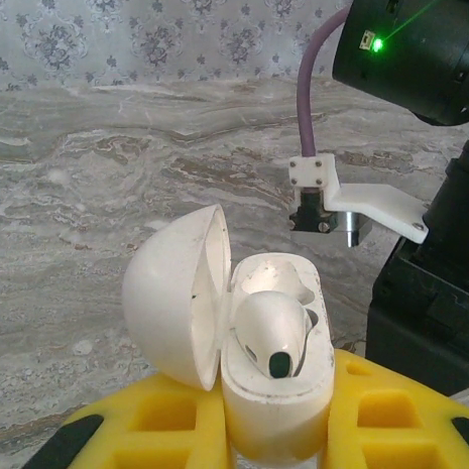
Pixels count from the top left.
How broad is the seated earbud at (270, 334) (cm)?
1.4 cm.
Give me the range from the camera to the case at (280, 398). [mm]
64 mm.
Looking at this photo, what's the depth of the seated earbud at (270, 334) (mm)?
68 mm.
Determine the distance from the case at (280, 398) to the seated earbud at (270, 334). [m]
0.010 m.
